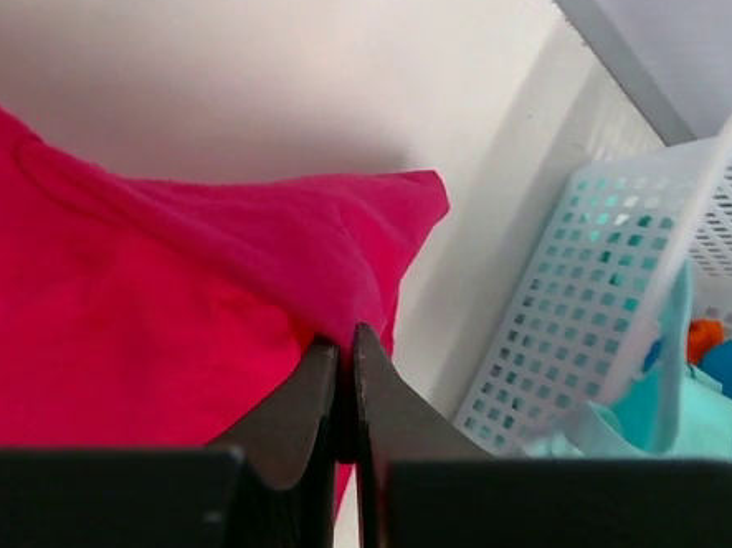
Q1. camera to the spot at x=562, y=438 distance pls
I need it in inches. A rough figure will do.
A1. 9 in

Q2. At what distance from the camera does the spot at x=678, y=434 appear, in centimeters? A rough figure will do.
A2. 23 cm

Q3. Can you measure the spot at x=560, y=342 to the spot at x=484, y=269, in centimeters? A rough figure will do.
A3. 6 cm

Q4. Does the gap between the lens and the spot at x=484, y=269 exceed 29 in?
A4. No

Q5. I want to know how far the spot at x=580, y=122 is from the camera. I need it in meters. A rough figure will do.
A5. 0.38 m

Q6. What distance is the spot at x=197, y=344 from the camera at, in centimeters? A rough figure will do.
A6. 23 cm

